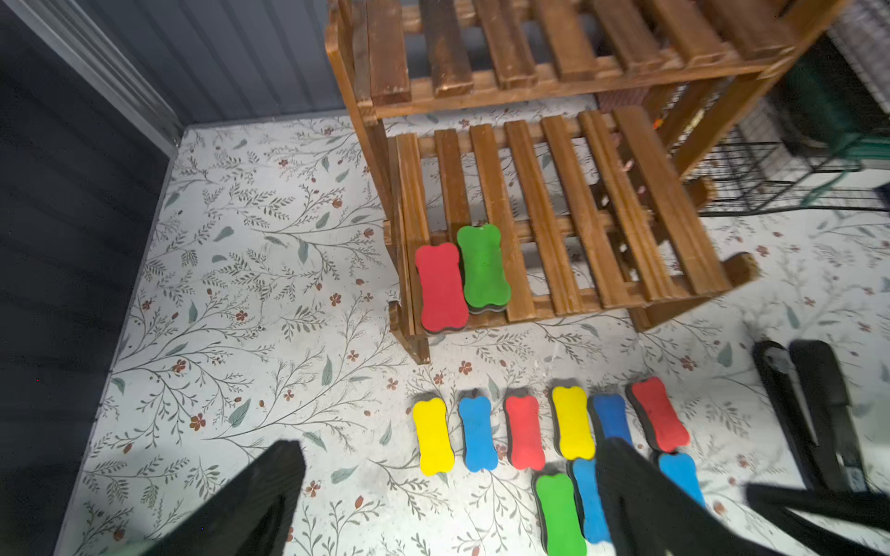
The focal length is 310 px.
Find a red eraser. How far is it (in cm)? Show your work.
Location: (446, 313)
Opposite edges: (434, 246), (446, 329)
Apparent size = sqrt((446 - 434)^2 + (329 - 246)^2) = 84 px
Physical size: about 6.6 cm
Depth = focal length * physical size / apparent size = 310 * 6.6 / 84 = 24.4 cm
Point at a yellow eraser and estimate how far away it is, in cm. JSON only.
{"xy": [437, 454], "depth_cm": 34.1}
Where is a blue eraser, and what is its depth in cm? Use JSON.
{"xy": [474, 408], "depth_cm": 35.8}
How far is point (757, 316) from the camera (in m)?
0.41
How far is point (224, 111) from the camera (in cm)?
57.9
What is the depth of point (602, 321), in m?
0.41
